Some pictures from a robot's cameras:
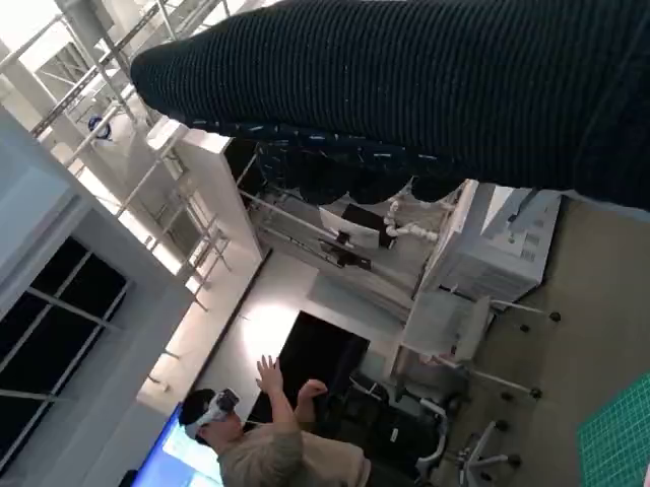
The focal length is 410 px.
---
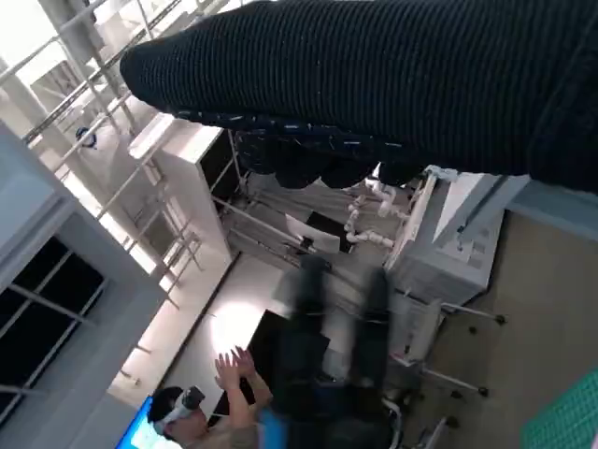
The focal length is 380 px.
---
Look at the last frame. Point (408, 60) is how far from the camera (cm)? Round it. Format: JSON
{"value_cm": 6}
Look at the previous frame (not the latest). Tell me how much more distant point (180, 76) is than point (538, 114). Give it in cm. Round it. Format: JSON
{"value_cm": 2}
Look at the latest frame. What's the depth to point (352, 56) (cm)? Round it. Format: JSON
{"value_cm": 7}
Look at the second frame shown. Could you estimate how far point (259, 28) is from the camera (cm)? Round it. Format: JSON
{"value_cm": 7}
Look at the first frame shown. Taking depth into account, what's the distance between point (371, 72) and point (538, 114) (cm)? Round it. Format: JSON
{"value_cm": 3}
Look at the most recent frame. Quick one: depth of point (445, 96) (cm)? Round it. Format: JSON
{"value_cm": 6}
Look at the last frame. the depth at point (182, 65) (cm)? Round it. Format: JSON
{"value_cm": 8}
